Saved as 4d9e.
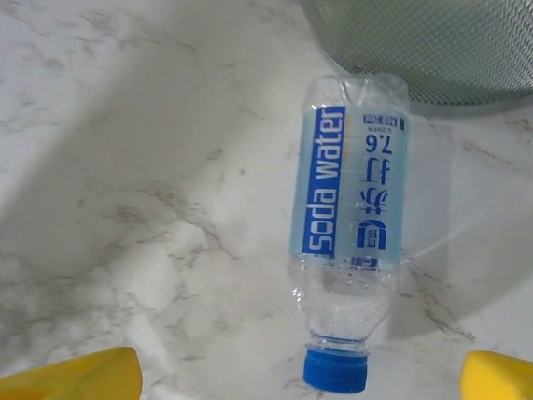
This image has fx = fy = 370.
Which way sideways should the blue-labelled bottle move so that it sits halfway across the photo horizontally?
left
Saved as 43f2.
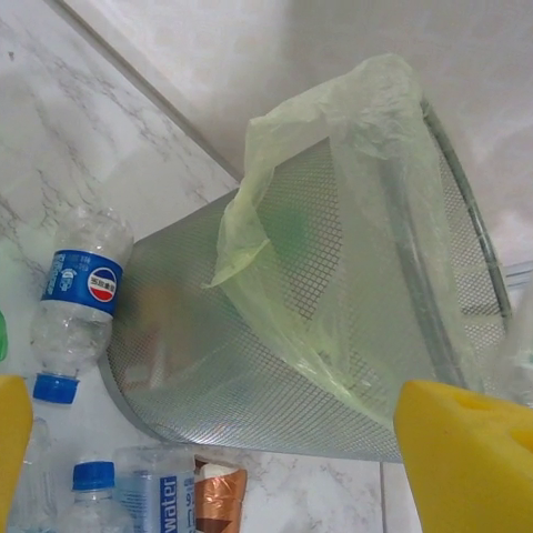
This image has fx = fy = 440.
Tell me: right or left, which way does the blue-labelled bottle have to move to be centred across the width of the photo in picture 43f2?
right
